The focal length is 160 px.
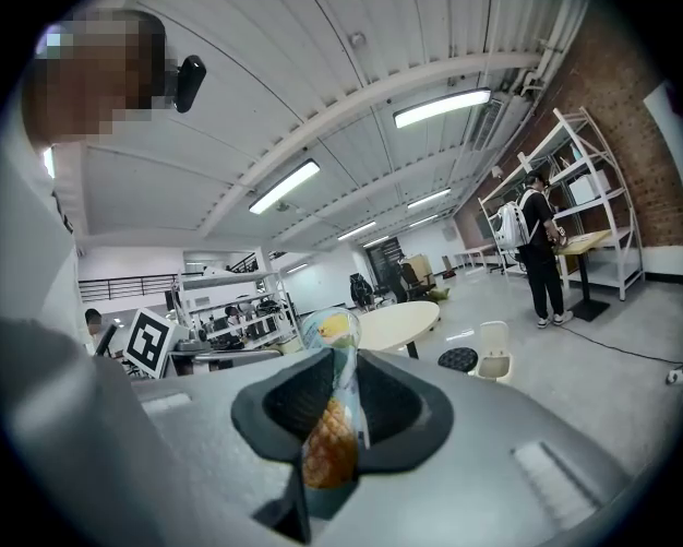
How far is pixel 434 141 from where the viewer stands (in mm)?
2077

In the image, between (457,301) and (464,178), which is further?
(464,178)

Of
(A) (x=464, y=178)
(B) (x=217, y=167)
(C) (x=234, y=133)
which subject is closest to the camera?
(C) (x=234, y=133)

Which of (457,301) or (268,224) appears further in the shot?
(268,224)

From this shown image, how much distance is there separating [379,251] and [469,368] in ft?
15.291

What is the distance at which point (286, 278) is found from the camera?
5.566m

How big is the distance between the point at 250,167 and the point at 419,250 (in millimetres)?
4994

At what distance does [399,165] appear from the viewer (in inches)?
103.28

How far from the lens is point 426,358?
5.329 feet

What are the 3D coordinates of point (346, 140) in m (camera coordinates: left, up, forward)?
(-0.054, 1.723, 1.790)

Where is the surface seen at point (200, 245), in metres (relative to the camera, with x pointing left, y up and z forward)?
(2.611, 0.514, 2.505)

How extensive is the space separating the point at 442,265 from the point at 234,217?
5.789 m

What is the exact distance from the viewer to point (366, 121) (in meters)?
1.551

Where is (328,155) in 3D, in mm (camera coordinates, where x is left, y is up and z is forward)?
(182, 1630, 1994)

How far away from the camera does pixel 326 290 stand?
17.395 feet

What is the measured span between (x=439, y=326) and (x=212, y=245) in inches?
166.44

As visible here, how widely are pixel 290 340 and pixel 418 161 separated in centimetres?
427.4

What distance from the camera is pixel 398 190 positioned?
3.617 metres

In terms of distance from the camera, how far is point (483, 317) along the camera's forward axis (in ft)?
6.054

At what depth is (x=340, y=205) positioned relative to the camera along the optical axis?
3.322 meters

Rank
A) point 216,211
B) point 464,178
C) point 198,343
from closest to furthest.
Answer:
point 198,343
point 216,211
point 464,178

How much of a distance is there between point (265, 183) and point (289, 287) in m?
3.940

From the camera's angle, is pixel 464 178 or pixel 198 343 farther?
pixel 464 178
